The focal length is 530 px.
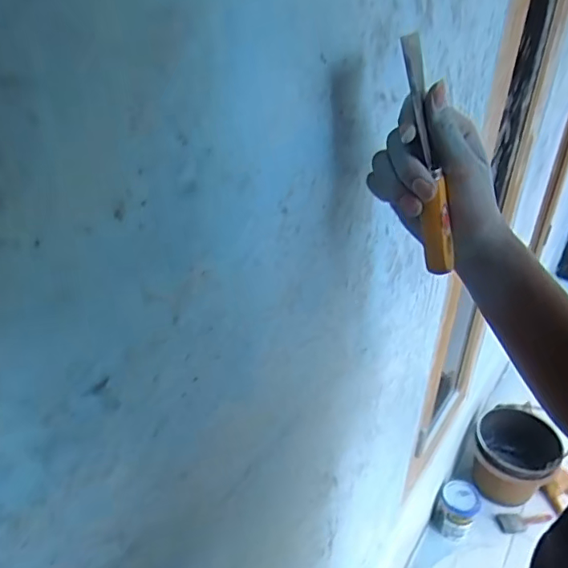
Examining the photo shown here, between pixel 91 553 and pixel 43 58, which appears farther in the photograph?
pixel 91 553

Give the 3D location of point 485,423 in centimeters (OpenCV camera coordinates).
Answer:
(71.1, 49.3, 187.4)

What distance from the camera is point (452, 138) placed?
1.229 ft

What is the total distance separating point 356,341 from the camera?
23.05 inches

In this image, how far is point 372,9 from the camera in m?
0.374

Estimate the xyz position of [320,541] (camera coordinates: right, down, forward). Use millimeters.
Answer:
(49, 345, 715)

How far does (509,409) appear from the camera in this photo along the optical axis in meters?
1.890

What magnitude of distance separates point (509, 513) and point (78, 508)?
184.3 centimetres

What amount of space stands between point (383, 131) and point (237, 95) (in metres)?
0.201

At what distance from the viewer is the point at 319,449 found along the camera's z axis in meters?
0.584

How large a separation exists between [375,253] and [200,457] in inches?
10.68

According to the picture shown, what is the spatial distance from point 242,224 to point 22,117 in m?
0.155

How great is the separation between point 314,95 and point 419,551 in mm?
1669

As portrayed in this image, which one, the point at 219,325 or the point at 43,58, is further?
the point at 219,325

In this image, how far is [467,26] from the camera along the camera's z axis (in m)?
0.546

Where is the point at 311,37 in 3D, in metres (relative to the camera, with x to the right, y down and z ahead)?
(0.017, -0.153, 0.330)

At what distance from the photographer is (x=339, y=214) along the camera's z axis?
447 mm

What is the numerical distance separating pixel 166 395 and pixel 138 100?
17.4 centimetres

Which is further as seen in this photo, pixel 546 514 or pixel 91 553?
pixel 546 514

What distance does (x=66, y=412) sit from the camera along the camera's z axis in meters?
0.258

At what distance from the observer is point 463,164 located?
0.380 metres

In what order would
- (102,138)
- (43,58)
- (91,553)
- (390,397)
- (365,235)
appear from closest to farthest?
(43,58)
(102,138)
(91,553)
(365,235)
(390,397)

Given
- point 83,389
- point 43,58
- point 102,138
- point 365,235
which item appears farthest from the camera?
point 365,235
